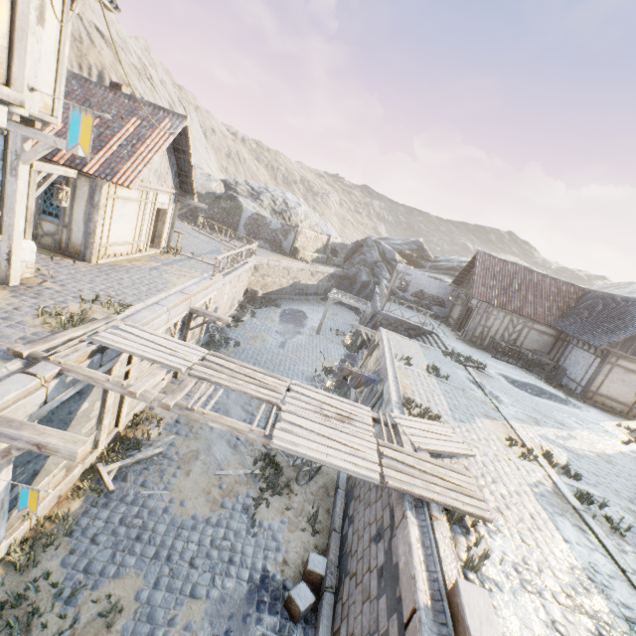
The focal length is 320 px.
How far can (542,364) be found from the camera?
790 inches

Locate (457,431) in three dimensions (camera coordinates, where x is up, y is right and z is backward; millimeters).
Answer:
(-3150, 3866, -8805)

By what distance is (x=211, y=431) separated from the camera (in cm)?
1028

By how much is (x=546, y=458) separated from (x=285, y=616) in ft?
25.5

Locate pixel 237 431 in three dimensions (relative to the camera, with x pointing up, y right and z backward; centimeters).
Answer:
(-204, -145, -569)

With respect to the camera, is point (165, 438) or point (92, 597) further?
point (165, 438)

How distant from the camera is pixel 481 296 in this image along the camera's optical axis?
20.8 m

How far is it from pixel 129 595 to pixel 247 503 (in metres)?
3.01

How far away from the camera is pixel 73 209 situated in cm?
1070

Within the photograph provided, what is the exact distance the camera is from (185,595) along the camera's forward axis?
604 centimetres

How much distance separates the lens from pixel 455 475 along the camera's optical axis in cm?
642

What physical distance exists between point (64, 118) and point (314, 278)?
74.3 feet

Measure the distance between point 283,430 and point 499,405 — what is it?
949 centimetres

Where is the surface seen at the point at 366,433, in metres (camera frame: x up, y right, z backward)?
(-2.42, 1.01, -6.64)

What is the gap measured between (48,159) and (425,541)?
47.2 ft

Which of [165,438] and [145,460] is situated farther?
[165,438]

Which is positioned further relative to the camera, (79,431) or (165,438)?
(165,438)

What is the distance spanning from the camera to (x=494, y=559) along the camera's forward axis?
5078mm

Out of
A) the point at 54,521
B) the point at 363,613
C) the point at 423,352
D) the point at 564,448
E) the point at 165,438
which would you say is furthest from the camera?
the point at 423,352

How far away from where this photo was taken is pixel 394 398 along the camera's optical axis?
927cm

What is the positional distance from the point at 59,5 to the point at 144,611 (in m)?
12.1

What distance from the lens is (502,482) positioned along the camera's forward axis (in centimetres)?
722

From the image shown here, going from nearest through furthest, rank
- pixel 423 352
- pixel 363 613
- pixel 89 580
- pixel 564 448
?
pixel 363 613 < pixel 89 580 < pixel 564 448 < pixel 423 352
